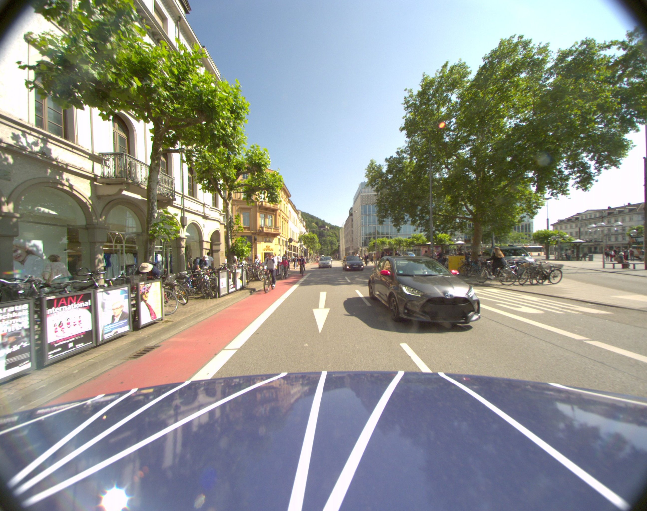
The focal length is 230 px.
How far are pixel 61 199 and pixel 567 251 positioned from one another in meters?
51.0

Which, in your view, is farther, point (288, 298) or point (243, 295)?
point (243, 295)

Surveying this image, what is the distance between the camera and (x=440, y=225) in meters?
24.6

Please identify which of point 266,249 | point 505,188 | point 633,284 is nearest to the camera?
point 633,284

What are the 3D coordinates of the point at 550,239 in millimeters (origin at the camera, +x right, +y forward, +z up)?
(36082, 36352, 2885)

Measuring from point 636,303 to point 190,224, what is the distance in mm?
20393

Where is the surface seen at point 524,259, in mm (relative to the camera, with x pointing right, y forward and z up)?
(12407, 14094, -93)

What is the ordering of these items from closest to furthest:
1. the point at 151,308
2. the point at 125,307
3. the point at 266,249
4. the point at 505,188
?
the point at 125,307 < the point at 151,308 < the point at 505,188 < the point at 266,249

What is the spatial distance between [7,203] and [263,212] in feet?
109

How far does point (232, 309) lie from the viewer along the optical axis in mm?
7419

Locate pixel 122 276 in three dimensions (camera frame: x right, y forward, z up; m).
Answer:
(-9.34, 10.47, -0.86)

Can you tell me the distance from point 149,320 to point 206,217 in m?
12.7

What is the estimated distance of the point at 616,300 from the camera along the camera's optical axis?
7.70 meters

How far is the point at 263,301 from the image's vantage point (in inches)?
347

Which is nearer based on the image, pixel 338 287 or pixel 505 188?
pixel 338 287

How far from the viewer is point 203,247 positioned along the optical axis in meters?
15.8

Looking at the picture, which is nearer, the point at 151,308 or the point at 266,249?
the point at 151,308

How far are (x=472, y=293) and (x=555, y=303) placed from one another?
2.48 metres

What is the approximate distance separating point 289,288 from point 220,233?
1019 cm

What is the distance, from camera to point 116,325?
13.7ft

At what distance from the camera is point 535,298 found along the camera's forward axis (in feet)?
27.7

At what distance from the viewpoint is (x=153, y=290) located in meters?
5.09

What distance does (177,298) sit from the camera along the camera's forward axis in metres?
7.03
